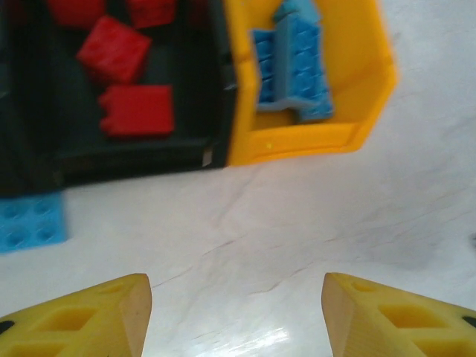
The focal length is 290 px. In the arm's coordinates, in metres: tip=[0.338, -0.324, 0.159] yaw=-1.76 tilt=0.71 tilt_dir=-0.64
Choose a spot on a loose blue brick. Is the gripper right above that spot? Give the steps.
Loose blue brick: pixel (29, 219)
Going straight down, the gripper lands at: (171, 256)
Error right in the picture ≈ -0.088 m
Error up in the picture ≈ 0.026 m
Picture right, in the arm's axes = (cos(yaw), sin(yaw)) = (cos(-1.76), sin(-1.76)) = (-0.188, -0.982)
Picture up, in the arm's axes = (-sin(yaw), cos(yaw)) = (0.982, -0.188)
Move = error right × picture right + error up × picture up = -0.088 × (-0.188, -0.982) + 0.026 × (0.982, -0.188) = (0.042, 0.082) m
Goal = tip + move = (0.338, -0.324) + (0.042, 0.082) = (0.380, -0.242) m
Length of the move = √(0.042² + 0.082²) = 0.092 m
Lined up (within 0.02 m)? 0.092 ≥ 0.02, so no
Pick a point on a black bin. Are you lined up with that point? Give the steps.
Black bin: pixel (149, 157)
Going straight down, the gripper lands at: (171, 256)
Error right in the picture ≈ -0.021 m
Error up in the picture ≈ 0.063 m
Picture right, in the arm's axes = (cos(yaw), sin(yaw)) = (cos(-1.76), sin(-1.76)) = (-0.188, -0.982)
Picture up, in the arm's axes = (-sin(yaw), cos(yaw)) = (0.982, -0.188)
Move = error right × picture right + error up × picture up = -0.021 × (-0.188, -0.982) + 0.063 × (0.982, -0.188) = (0.066, 0.009) m
Goal = tip + move = (0.338, -0.324) + (0.066, 0.009) = (0.404, -0.315) m
Length of the move = √(0.066² + 0.009²) = 0.067 m
Lined up (within 0.02 m)? 0.067 ≥ 0.02, so no
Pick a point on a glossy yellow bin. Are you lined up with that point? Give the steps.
Glossy yellow bin: pixel (297, 145)
Going straight down, the gripper lands at: (171, 256)
Error right in the picture ≈ 0.086 m
Error up in the picture ≈ 0.082 m
Picture right, in the arm's axes = (cos(yaw), sin(yaw)) = (cos(-1.76), sin(-1.76)) = (-0.188, -0.982)
Picture up, in the arm's axes = (-sin(yaw), cos(yaw)) = (0.982, -0.188)
Move = error right × picture right + error up × picture up = 0.086 × (-0.188, -0.982) + 0.082 × (0.982, -0.188) = (0.064, -0.100) m
Goal = tip + move = (0.338, -0.324) + (0.064, -0.100) = (0.402, -0.424) m
Length of the move = √(0.064² + (-0.100)²) = 0.119 m
Lined up (within 0.02 m)? 0.119 ≥ 0.02, so no
